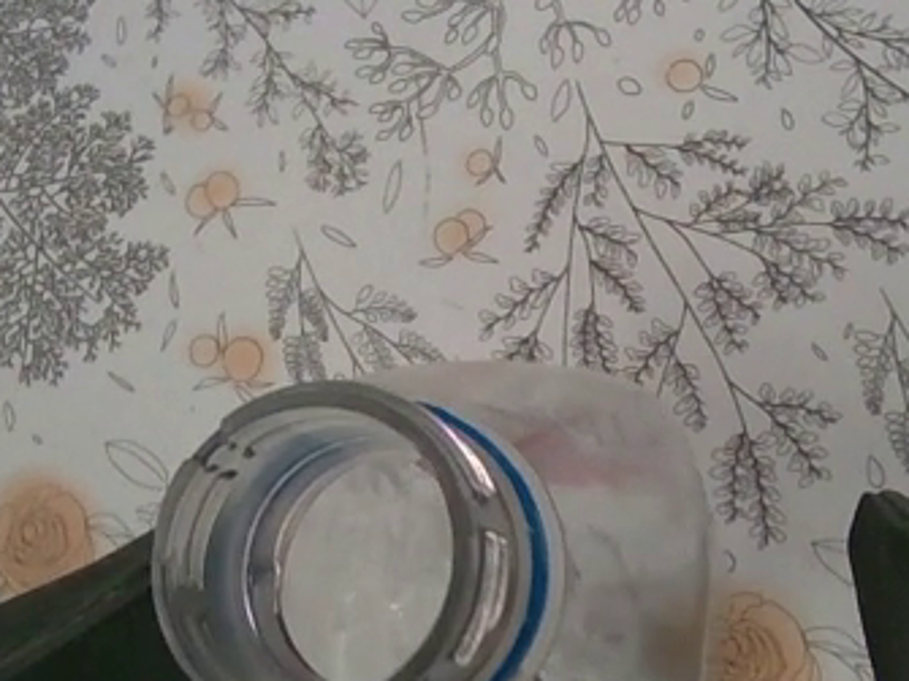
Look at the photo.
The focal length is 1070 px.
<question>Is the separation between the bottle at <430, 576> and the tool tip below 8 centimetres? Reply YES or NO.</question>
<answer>YES</answer>
